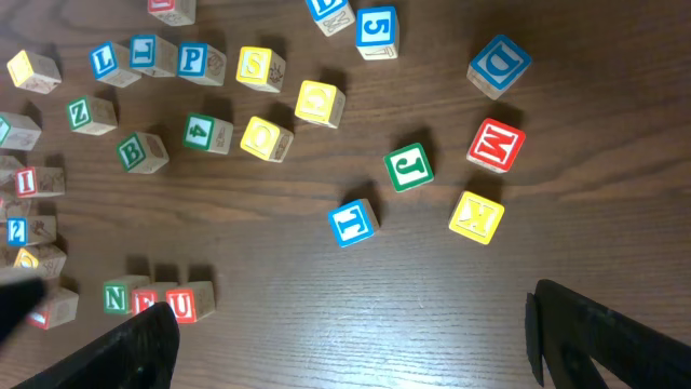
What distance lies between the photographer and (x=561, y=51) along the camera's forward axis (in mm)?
261

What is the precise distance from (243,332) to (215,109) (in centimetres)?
21.8

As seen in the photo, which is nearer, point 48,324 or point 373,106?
point 373,106

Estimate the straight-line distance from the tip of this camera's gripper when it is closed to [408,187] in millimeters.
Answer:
181

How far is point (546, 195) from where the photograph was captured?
0.264 meters

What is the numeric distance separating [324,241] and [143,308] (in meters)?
0.188

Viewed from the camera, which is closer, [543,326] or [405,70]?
[543,326]

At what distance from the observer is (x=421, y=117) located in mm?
289

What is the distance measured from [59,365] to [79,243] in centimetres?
41.1

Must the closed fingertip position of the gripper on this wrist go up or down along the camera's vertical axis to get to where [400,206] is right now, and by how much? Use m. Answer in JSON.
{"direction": "up", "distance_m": 0.023}

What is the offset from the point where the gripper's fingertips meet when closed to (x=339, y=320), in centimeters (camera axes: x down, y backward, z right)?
(7.8, -21.6, -0.2)

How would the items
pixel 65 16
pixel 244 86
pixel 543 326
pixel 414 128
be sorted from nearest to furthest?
pixel 543 326 < pixel 414 128 < pixel 244 86 < pixel 65 16

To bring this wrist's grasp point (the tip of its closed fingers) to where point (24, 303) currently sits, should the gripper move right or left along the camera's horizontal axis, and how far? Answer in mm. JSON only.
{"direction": "left", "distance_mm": 193}

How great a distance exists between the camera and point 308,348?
0.319m

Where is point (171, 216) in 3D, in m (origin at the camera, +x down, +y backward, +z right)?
(0.024, -0.359, -0.176)

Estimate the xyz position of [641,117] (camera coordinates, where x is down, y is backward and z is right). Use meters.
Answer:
(-0.054, -0.247, 0.214)

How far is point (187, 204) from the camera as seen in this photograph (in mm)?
353

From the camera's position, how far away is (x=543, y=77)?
0.264 metres

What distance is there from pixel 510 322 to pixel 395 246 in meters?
0.106

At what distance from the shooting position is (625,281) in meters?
0.251

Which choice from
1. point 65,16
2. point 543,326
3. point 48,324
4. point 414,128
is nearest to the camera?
point 543,326

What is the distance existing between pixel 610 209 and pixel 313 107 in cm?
23.5

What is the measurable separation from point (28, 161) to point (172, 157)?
20.7 centimetres

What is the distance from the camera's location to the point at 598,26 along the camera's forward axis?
0.254m

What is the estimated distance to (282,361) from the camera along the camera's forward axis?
0.327m

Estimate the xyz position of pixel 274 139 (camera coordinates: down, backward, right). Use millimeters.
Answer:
(-44, -293, -56)

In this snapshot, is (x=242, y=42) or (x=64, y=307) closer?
(x=242, y=42)
